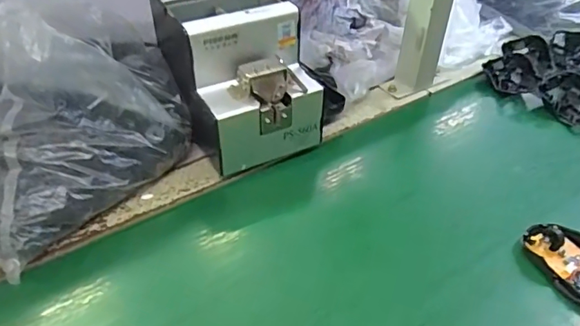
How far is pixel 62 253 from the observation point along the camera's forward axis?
448mm

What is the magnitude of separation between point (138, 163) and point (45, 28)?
0.147m

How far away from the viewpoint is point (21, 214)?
1.387ft

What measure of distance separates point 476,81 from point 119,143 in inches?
19.47

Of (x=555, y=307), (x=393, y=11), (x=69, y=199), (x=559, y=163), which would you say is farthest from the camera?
(x=393, y=11)

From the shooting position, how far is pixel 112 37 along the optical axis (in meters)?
0.519

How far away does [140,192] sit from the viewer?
504mm

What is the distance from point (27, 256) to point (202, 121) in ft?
0.744

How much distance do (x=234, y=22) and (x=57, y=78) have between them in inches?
6.87

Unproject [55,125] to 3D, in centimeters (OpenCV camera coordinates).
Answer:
(-22.4, -3.5, 46.7)

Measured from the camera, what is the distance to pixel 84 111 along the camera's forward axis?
0.457 m

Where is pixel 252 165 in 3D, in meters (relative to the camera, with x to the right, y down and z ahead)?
(-0.041, 0.003, 0.531)

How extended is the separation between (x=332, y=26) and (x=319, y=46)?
3.3cm

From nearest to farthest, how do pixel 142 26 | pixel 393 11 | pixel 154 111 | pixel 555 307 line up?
pixel 555 307 → pixel 154 111 → pixel 142 26 → pixel 393 11

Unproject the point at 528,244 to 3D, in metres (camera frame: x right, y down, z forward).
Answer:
(0.225, 0.077, 0.459)

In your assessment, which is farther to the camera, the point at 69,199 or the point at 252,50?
the point at 252,50

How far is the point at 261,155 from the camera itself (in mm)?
531

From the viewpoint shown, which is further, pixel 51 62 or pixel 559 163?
pixel 559 163

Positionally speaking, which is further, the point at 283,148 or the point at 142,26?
the point at 142,26

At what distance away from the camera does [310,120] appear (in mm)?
539

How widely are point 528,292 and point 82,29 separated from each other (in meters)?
0.480

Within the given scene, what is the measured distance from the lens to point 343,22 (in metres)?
0.684

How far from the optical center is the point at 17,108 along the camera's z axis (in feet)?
1.475
